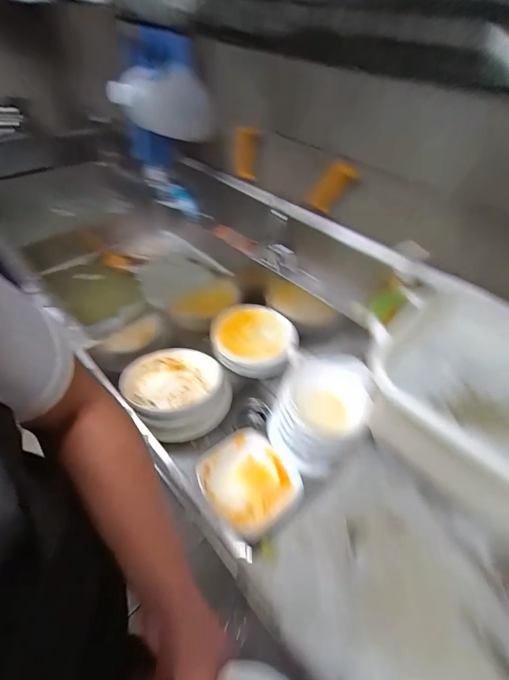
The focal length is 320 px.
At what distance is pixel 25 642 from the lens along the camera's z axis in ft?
0.670

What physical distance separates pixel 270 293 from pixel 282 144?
1.371ft

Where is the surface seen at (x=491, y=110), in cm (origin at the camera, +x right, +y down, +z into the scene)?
(35.0, -33.8, 47.7)

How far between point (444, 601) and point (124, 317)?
2.984ft

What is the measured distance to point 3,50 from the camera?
4.250ft

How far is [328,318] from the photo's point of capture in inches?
35.79

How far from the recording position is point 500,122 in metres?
0.493

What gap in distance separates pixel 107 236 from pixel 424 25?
3.845ft

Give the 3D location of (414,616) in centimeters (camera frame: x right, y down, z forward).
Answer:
(22.2, 38.3, 44.8)

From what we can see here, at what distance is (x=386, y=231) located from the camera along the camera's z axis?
2.662 feet

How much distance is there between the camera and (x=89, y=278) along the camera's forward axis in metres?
1.066

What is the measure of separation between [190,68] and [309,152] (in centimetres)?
37.2

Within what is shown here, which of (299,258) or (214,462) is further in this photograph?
(299,258)

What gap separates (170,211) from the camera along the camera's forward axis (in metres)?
1.267

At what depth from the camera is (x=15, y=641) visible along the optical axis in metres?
0.200

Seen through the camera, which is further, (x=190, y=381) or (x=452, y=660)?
(x=190, y=381)

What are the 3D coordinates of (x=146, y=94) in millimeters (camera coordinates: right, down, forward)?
(-281, -636, 839)

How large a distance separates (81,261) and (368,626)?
1234mm

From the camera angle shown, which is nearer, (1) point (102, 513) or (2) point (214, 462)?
(1) point (102, 513)

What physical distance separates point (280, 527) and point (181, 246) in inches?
40.64

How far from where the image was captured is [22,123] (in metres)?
1.401

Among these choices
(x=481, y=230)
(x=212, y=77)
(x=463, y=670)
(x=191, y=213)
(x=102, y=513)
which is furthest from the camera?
(x=191, y=213)

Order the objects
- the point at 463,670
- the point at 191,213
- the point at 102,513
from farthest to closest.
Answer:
the point at 191,213
the point at 463,670
the point at 102,513
